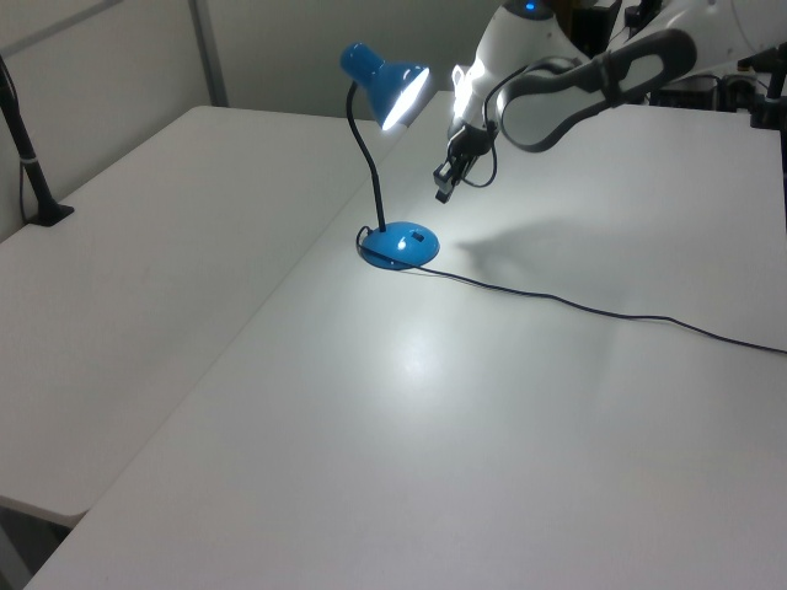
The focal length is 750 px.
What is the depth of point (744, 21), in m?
0.84
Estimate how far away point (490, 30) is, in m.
1.03
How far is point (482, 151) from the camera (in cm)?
116.1
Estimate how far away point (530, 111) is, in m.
0.96
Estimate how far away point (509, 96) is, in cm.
97.2
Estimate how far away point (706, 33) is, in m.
0.86
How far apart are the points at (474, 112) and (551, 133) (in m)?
0.17
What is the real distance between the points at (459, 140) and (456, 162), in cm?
3.7
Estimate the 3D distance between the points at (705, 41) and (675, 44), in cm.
3.4
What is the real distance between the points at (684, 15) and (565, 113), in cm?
17.2
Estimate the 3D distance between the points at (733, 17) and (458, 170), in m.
0.47
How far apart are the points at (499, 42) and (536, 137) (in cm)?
15.1
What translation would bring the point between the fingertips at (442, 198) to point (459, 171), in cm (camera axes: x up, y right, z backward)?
3.4, 2.3, 7.3
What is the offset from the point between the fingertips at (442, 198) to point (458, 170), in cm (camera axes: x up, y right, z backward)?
3.5, 2.1, 7.6
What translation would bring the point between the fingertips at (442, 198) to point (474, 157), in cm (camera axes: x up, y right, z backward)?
5.6, 4.7, 7.2
